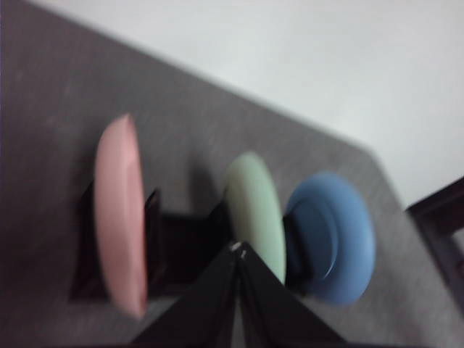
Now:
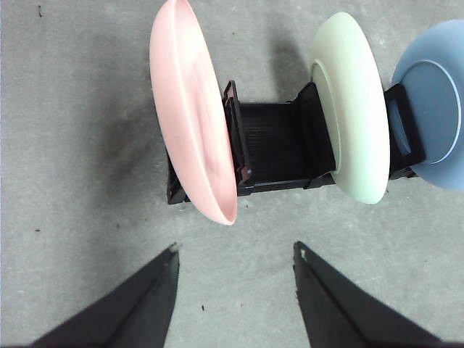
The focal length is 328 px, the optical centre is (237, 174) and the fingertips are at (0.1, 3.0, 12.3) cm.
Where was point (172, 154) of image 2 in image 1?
[102, 235]
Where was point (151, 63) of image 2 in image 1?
[99, 159]
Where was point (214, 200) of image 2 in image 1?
[131, 287]
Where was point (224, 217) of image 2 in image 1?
[136, 307]
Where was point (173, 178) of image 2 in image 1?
[82, 271]
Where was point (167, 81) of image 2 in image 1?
[112, 173]
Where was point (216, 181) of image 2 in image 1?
[132, 272]
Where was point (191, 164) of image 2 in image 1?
[120, 245]
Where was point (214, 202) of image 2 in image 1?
[131, 289]
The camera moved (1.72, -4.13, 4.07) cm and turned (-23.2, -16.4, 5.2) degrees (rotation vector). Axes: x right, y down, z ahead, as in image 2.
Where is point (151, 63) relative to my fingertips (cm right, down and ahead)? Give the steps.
In image 1: (99, 159)
Lens distortion: small
Without the rotation = (99, 159) rotated by (23.2, 16.4, -5.2) degrees = (186, 31)
Shift in x = 186 − 151 = 35 px
Pixels from centre = 186 − 237 = -51 px
Depth = (focal length × move right − pixels from centre × move ahead) ÷ shift = (328 × 1.72 − (-51) × 4.07) ÷ 35 = (564.16 − (-207.57)) ÷ 35 = 771.73 ÷ 35 = 22.0 cm
Right of the camera = (x − centre x) × depth ÷ focal length = (151 − 237) × 22.0 ÷ 328 = -5.8 cm
Down from the camera = (y − centre y) × depth ÷ focal length = (63 − 174) × 22.0 ÷ 328 = -7.4 cm
Offset = (right, down, depth) − fingertips = (-5.8, -7.4, 22.0) − (0.1, 3.0, 12.3) = (-5.9, -10.4, 9.7) cm
Between the fingers? no
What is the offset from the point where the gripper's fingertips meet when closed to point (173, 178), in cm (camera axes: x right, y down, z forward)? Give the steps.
In image 1: (82, 271)
Lens distortion: small
Without the rotation = (82, 271) rotated by (23.2, 16.4, -5.2) degrees = (193, 140)
Shift in y = 140 − 178 = -38 px
Pixels from centre = 140 − 174 = -34 px
Depth = (focal length × move down − pixels from centre × move ahead) ÷ shift = (328 × (-4.13) − (-34) × 4.07) ÷ (-38) = (-1354.64 − (-138.38)) ÷ (-38) = -1216.26 ÷ (-38) = 32.0 cm
Right of the camera = (x − centre x) × depth ÷ focal length = (173 − 237) × 32.0 ÷ 328 = -6.2 cm
Down from the camera = (y − centre y) × depth ÷ focal length = (178 − 174) × 32.0 ÷ 328 = 0.4 cm
Offset = (right, down, depth) − fingertips = (-6.2, 0.4, 32.0) − (0.1, 3.0, 12.3) = (-6.3, -2.6, 19.7) cm
Between the fingers? no
